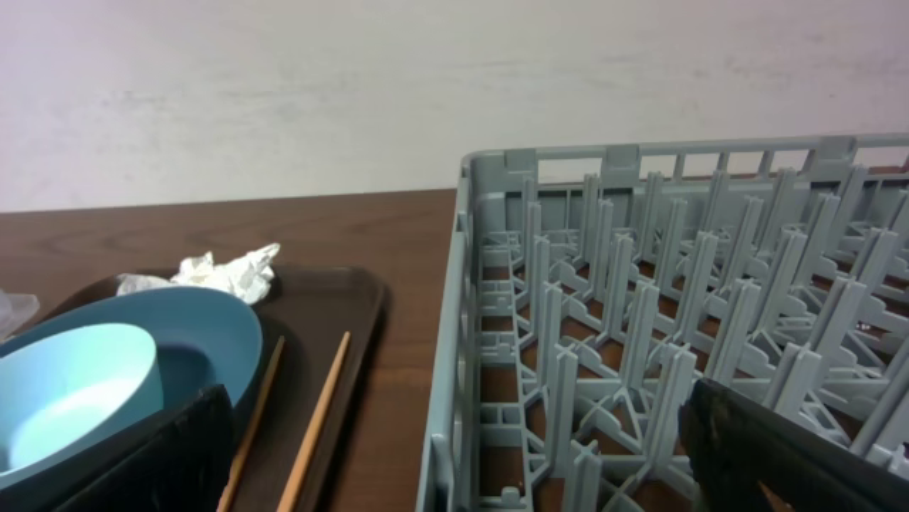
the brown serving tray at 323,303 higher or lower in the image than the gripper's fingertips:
Higher.
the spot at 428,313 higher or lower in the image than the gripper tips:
Higher.
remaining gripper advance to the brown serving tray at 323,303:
28.1 centimeters.
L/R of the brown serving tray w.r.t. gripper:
Left.
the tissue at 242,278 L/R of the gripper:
Left.
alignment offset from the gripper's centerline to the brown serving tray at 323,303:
Left: 11.5 centimeters, down: 13.9 centimeters.
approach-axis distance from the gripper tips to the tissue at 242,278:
29.0 centimeters.
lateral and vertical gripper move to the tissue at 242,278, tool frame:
Left: 18.7 centimeters, down: 11.8 centimeters.
